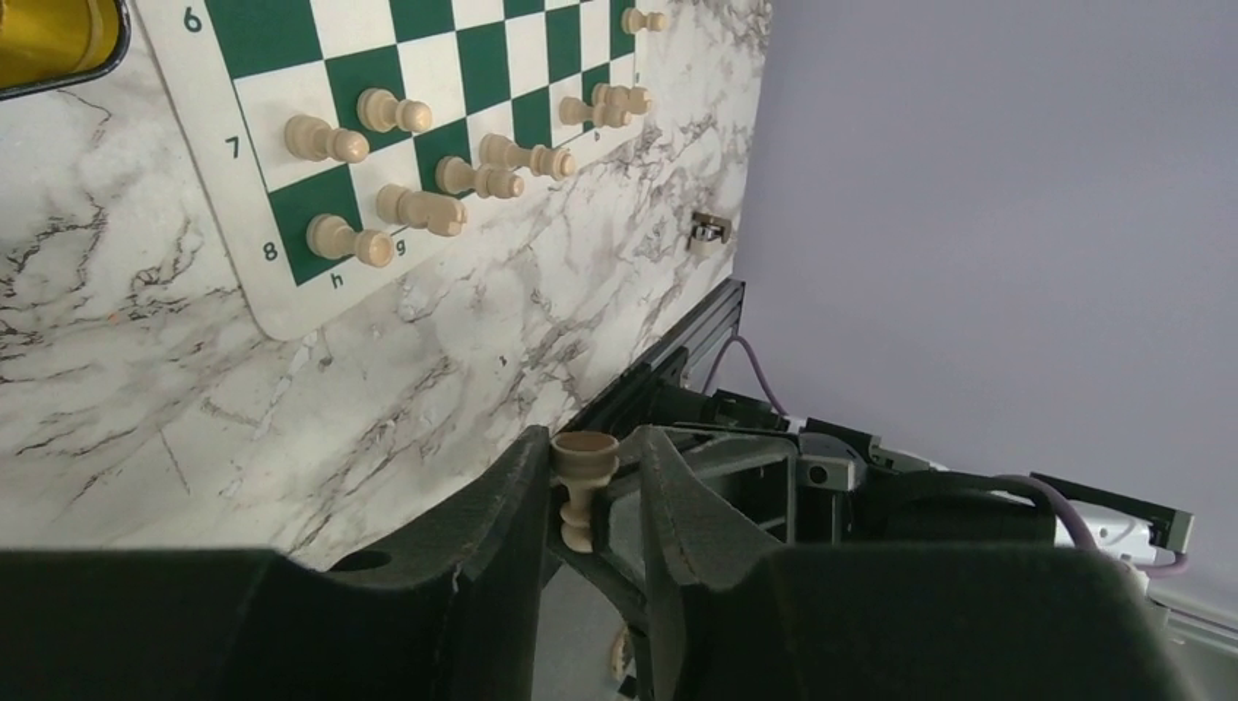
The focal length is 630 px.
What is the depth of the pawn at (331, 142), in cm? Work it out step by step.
True span ~ 3.1 cm
Edge pixels: (285, 132), (368, 151)
Span in the image = sqrt((368 - 285)**2 + (151 - 132)**2) = 85 px
Depth = focal length * true span / span in the image = 630 * 3.1 / 85 = 23.0 cm
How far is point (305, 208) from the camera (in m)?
0.235
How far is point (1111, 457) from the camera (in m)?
0.772
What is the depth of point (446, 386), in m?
0.345
